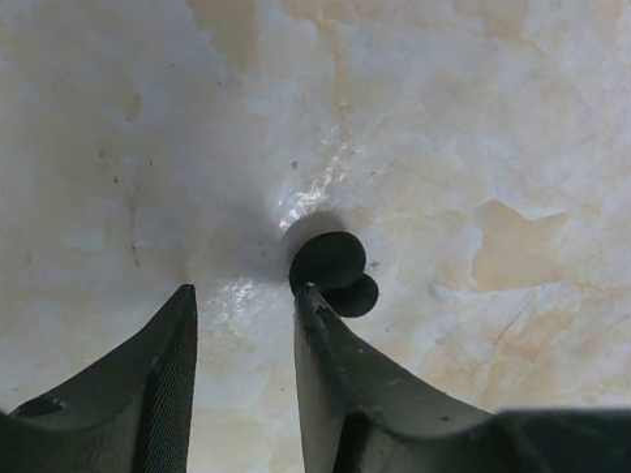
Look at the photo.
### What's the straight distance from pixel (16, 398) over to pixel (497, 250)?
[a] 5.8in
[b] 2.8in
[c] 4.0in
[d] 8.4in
a

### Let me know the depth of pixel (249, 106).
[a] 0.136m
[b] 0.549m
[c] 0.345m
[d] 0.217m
a

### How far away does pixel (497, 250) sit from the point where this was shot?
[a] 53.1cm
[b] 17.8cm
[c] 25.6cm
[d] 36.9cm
b

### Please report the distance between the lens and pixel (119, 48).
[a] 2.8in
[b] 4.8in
b

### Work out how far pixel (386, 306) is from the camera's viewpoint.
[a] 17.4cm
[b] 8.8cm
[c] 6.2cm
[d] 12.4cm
a

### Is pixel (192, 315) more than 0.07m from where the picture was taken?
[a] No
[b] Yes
b

